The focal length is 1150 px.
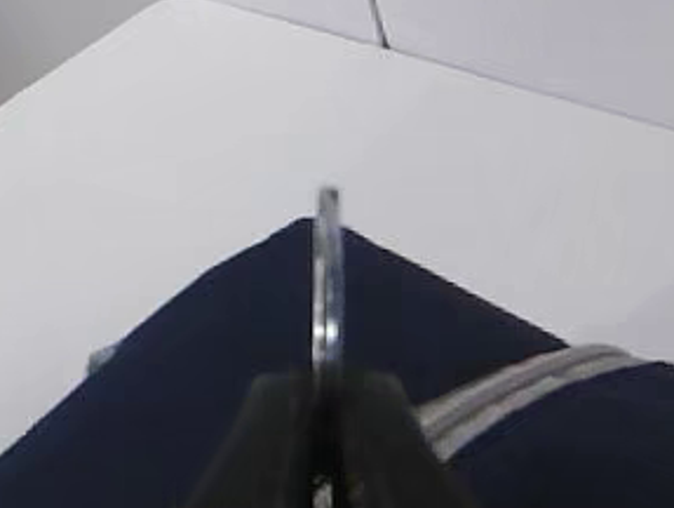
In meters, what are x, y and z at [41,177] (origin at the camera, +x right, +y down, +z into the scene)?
(-0.169, -0.044, 0.656)

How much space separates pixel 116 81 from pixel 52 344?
0.771 ft

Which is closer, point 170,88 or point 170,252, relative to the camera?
point 170,252

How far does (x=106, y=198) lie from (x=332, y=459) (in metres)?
0.534

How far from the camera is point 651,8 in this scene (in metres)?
0.512

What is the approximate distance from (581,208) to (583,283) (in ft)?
0.159

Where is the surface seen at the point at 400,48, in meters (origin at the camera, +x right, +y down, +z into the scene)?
(0.037, -0.120, 0.665)

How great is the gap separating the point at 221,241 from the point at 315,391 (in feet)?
1.512

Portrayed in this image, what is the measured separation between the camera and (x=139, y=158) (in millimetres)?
644

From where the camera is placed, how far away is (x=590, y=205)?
20.37 inches

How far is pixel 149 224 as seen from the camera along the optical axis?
0.595m

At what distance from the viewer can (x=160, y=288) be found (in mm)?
552

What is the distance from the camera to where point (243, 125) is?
0.644 meters

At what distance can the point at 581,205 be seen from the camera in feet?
1.702

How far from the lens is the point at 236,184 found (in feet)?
1.974

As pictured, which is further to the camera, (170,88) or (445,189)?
(170,88)

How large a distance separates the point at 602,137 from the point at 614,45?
0.143 feet

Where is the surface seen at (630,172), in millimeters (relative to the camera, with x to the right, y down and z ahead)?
(134, -37, 526)

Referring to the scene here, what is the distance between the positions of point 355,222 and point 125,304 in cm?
11.7

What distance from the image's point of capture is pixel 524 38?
58.5 centimetres
